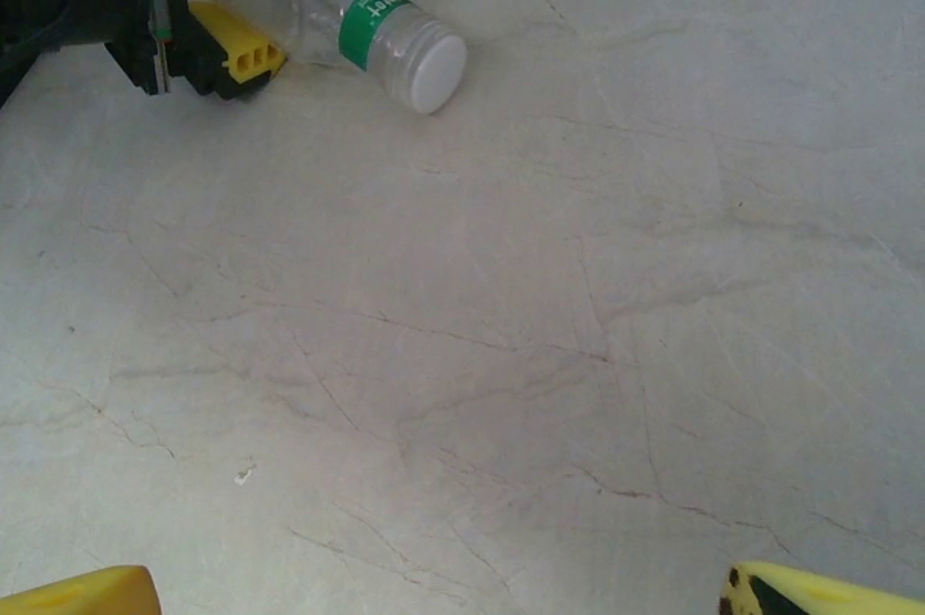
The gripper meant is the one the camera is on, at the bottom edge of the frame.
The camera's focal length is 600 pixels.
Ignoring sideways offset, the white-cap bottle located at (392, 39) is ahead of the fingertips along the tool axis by 23.5 centimetres.
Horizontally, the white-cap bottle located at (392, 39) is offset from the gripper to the left.
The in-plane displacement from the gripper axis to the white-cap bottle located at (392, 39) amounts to 1.8 centimetres left and 8.7 centimetres up.
